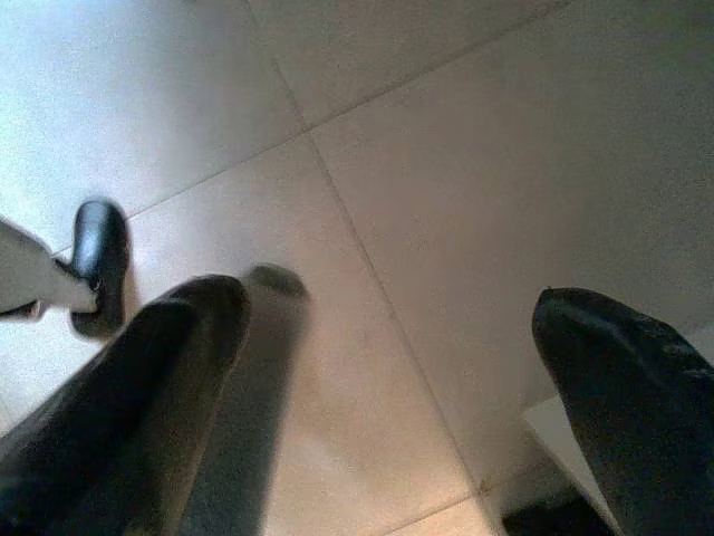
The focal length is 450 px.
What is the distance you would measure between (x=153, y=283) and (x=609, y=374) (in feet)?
2.10

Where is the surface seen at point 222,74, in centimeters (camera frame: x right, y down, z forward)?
(-18.0, -25.1, 60.1)

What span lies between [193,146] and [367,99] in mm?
243

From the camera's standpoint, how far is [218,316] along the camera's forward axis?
0.08m

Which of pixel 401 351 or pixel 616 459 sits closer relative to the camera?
pixel 616 459

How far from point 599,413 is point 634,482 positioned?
0.44 inches

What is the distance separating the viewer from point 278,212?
619 mm

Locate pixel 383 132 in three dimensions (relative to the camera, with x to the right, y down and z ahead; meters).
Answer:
(0.035, -0.175, 0.609)

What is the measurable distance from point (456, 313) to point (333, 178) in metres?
0.25

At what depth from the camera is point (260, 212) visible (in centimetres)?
61.8

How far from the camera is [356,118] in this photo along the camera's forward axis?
0.61 meters

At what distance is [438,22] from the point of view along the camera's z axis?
598 mm

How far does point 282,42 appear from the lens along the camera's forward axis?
1.959 feet

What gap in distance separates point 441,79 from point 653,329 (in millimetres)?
594

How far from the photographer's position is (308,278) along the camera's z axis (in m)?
0.63

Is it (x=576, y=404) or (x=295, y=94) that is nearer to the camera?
(x=576, y=404)

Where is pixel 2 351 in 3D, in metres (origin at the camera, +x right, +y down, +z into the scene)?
(-0.495, 0.123, 0.629)

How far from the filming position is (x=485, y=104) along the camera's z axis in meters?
0.61

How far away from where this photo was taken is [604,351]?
0.07 meters

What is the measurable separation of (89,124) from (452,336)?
574 mm
